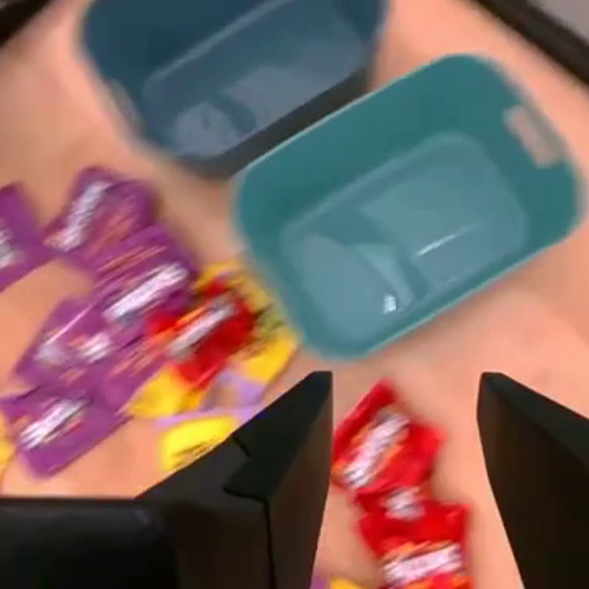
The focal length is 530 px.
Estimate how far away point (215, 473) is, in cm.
6.3
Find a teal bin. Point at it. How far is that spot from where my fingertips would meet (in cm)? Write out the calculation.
Where the fingertips would meet: at (407, 389), depth ≈ 10.9 cm
Teal bin: at (404, 213), depth ≈ 40.7 cm
Ahead = object depth − fingertip depth = 40.7 − 10.9 = 29.8 cm
Right of the fingertips ≈ 2.7 cm
Down from the fingertips ≈ -8.4 cm
Straight-line distance = √(ahead² + right² + down²) = √(29.8² + 2.7² + (-8.4)²) = 31.1 cm
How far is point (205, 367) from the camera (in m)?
0.371
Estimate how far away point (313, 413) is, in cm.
8.3
